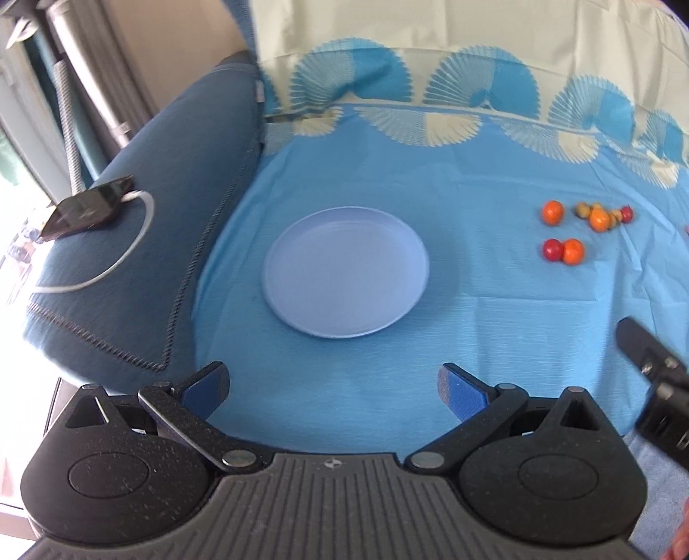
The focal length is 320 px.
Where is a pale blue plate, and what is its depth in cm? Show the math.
Position in the image: (346, 269)
Edge pixels: (262, 272), (429, 272)
Apparent span = 429 - 262 = 167 px
Physical span ~ 19.7 cm
Distance = focal length * physical span / apparent span = 320 * 19.7 / 167 = 37.7 cm
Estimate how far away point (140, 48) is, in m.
0.63
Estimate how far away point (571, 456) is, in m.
0.05
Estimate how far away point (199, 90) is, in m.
0.49
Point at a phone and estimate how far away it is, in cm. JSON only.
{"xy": [88, 206], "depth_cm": 29.4}
